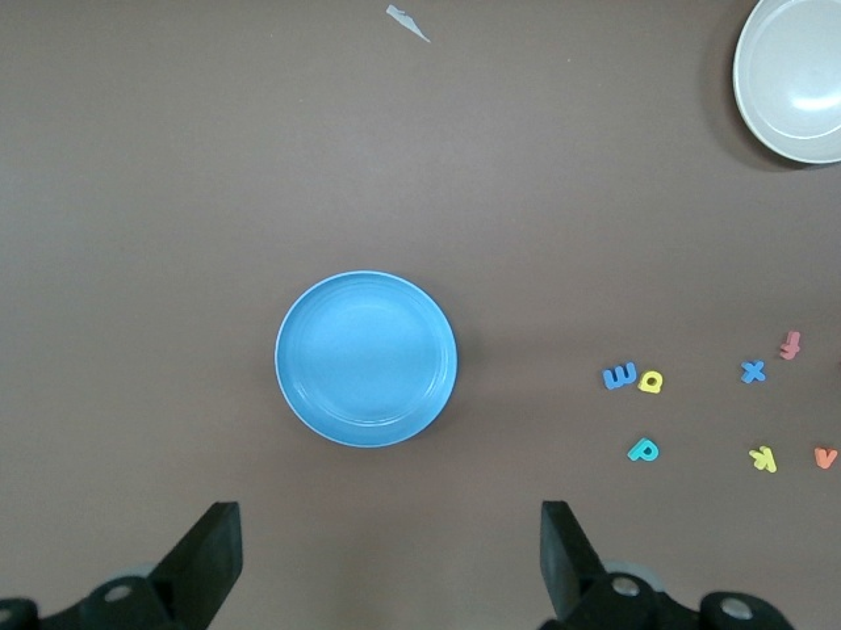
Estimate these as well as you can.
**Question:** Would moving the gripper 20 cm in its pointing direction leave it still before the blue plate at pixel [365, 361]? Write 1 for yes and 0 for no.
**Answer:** 1

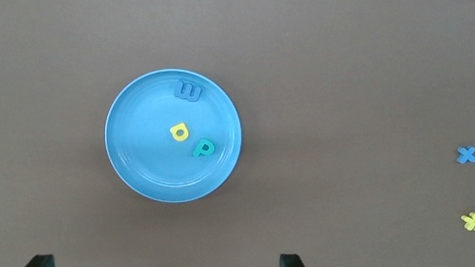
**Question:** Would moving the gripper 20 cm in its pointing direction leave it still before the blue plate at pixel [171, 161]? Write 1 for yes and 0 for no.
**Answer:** 1

